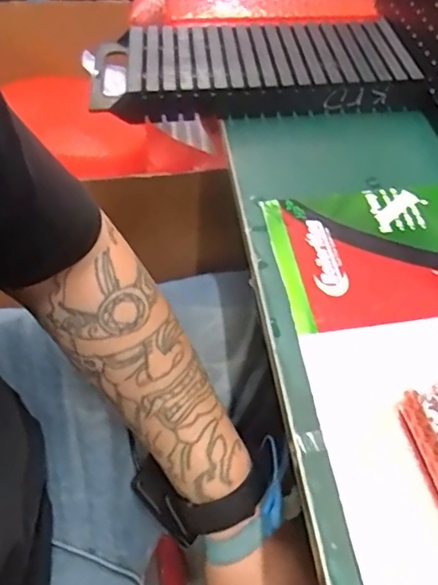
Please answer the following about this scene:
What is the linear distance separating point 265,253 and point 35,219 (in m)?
0.16

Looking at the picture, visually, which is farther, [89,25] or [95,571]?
[89,25]

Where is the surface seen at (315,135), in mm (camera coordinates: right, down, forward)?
(91, -148, 542)

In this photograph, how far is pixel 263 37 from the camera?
0.59 meters

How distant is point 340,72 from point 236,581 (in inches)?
17.45

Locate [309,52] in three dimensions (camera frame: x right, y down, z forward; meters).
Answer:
(0.089, -0.237, 0.565)

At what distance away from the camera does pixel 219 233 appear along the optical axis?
2.690 feet

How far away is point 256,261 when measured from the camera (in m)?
0.42

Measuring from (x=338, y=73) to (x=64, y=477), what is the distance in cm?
41.8

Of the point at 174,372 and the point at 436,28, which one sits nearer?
the point at 174,372

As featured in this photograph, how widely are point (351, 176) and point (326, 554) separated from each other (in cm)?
31.5

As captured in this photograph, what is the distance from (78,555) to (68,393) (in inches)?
4.90

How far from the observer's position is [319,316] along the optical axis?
376 mm

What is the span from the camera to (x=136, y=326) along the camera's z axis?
0.41m

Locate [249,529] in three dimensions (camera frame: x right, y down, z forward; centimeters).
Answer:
(2.3, 17.3, 43.2)

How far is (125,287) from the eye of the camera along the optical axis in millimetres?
408

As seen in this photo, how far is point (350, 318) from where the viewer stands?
37.1 cm

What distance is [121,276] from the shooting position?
407 millimetres

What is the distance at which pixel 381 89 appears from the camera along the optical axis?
52.5 cm

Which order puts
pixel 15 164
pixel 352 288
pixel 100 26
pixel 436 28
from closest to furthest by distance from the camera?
pixel 15 164, pixel 352 288, pixel 436 28, pixel 100 26

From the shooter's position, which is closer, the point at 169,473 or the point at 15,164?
the point at 15,164

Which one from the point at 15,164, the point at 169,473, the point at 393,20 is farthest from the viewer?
the point at 393,20

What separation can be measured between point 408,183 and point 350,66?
0.15 meters
